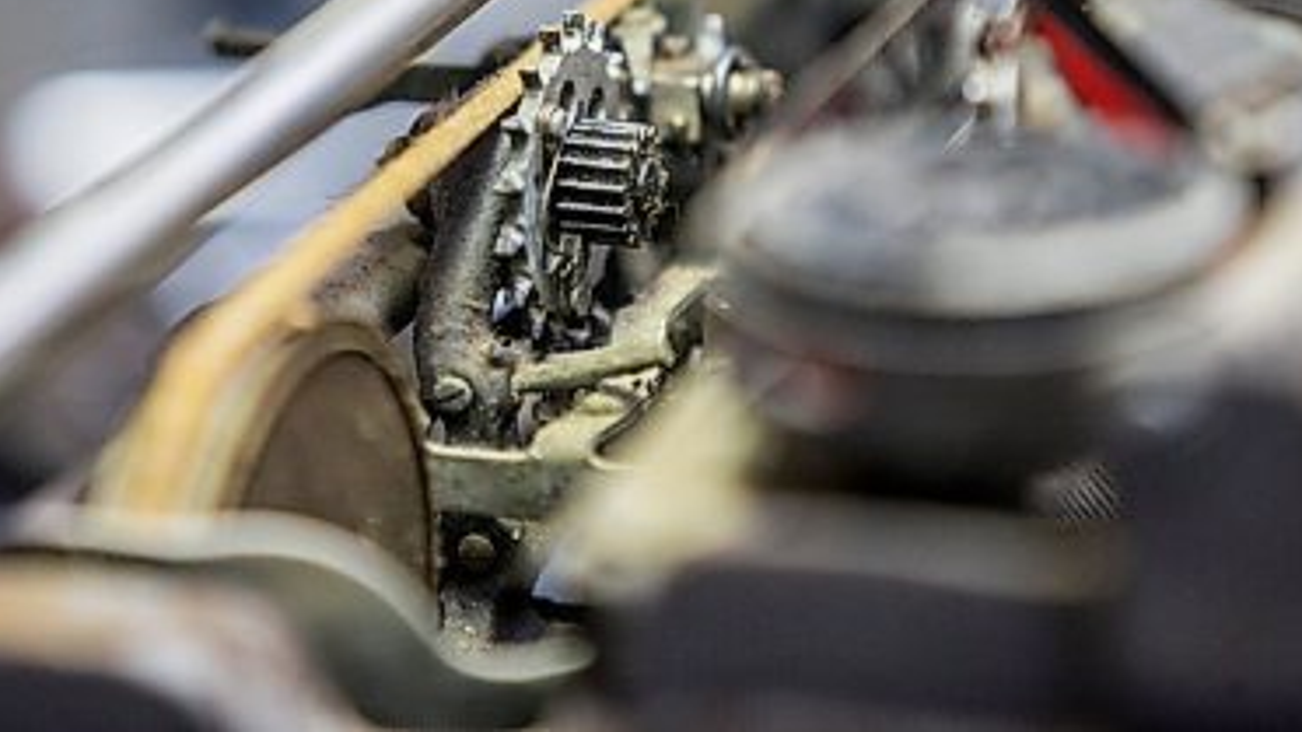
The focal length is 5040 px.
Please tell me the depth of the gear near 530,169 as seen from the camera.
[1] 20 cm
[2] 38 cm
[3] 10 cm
2
